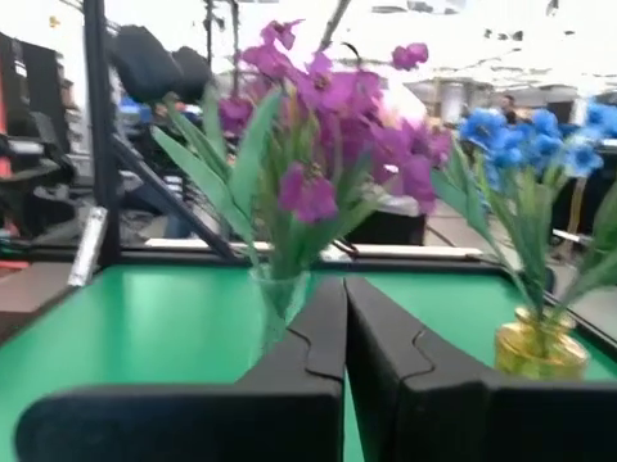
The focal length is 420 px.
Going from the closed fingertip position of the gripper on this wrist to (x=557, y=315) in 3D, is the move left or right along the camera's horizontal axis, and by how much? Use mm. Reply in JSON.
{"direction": "right", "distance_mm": 206}

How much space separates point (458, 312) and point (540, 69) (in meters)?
5.061

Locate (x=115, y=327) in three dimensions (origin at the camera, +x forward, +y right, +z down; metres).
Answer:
(0.520, -0.247, 0.123)

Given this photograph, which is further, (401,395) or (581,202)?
(581,202)

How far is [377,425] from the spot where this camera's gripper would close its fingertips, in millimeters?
40

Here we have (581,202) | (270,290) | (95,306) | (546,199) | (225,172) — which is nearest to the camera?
(225,172)

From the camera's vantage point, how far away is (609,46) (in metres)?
4.230

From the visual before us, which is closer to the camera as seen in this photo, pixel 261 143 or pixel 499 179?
pixel 261 143

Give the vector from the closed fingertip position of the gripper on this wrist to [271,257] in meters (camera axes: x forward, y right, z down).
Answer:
(0.205, -0.035, 0.002)

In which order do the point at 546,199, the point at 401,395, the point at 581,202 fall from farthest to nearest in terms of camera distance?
the point at 581,202
the point at 546,199
the point at 401,395

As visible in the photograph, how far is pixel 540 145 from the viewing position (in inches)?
14.62

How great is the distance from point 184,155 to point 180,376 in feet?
0.830

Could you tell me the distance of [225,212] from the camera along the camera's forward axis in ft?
0.972

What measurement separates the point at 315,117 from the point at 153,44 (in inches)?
4.14

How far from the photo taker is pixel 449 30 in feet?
16.016

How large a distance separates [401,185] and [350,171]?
3.4 cm

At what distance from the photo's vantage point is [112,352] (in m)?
0.464

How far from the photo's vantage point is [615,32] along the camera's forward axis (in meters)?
4.186

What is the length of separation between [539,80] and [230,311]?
5240mm

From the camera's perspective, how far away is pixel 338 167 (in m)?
0.256

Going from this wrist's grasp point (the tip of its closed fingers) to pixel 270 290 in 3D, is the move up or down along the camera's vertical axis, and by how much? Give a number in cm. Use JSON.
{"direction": "down", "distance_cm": 2.8}

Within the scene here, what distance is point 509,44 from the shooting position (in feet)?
15.571

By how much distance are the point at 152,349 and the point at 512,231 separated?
401mm

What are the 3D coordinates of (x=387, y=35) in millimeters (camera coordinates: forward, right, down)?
(5061, 959, -2389)

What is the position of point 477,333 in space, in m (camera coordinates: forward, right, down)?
(0.551, 0.221, 0.134)

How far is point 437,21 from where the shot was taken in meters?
4.882

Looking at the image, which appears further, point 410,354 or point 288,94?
point 288,94
